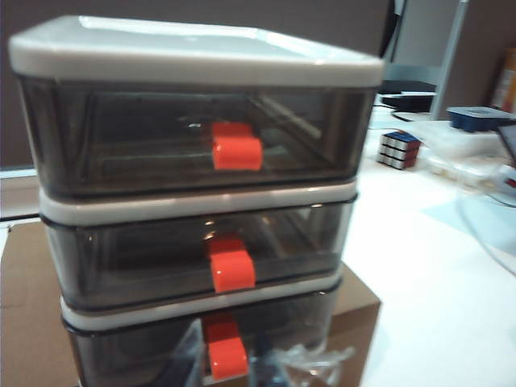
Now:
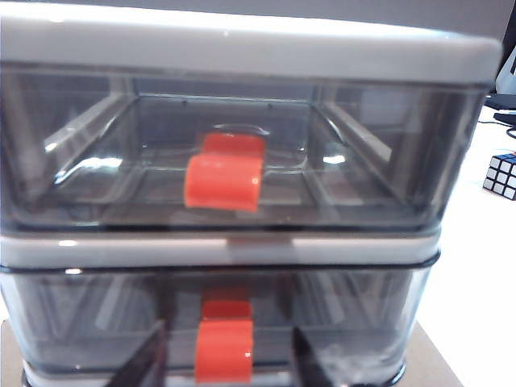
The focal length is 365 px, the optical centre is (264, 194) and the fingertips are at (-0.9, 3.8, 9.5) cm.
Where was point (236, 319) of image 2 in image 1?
[236, 250]
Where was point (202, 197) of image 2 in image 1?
[228, 161]
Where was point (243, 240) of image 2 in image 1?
[239, 194]
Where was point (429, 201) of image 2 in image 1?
[348, 161]
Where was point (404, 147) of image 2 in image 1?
[330, 128]
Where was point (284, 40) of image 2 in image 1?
[265, 63]
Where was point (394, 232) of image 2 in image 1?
[330, 181]
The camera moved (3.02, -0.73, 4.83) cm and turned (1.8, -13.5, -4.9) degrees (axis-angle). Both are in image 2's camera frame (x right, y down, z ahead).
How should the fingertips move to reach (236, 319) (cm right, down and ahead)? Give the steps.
Match in image 1: (236, 250)
Lens distortion: small
With the camera's turn undone = (236, 250) rotated by (-1.8, 13.5, 4.9) degrees = (317, 263)
Disparity in x = 317 - 236 = 81 px
Pixels from centre = 317 - 264 = 53 px
Depth = (focal length · move right - pixels from centre · move ahead) / disparity = (365 · 3.02 - 53 · 4.83) / 81 = (1102.3 - 255.99) / 81 = 846.31 / 81 = 10.4 cm
Right of the camera = (x - centre x) · depth / focal length = (236 - 264) · 10.4 / 365 = -0.8 cm
Down from the camera = (y - centre y) · depth / focal length = (319 - 194) · 10.4 / 365 = 3.6 cm
Offset = (right, down, depth) - fingertips = (-0.8, 3.6, 10.4) - (-0.9, 3.8, 9.5) = (0.1, -0.2, 0.9) cm
Between the fingers? maybe
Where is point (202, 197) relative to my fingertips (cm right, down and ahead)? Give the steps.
Match in image 1: (228, 161)
Lens distortion: small
With the camera's turn undone = (228, 161) rotated by (-1.8, 13.5, 4.9) degrees = (317, 173)
Disparity in x = 317 - 202 = 115 px
Pixels from centre = 317 - 264 = 53 px
Depth = (focal length · move right - pixels from centre · move ahead) / disparity = (365 · 3.02 - 53 · 4.83) / 115 = (1102.3 - 255.99) / 115 = 846.31 / 115 = 7.4 cm
Right of the camera = (x - centre x) · depth / focal length = (202 - 264) · 7.4 / 365 = -1.3 cm
Down from the camera = (y - centre y) · depth / focal length = (197 - 194) · 7.4 / 365 = 0.1 cm
Offset = (right, down, depth) - fingertips = (-1.3, 0.1, 7.4) - (-0.9, 3.8, 9.5) = (-0.4, -3.7, -2.1) cm
Between the fingers? no
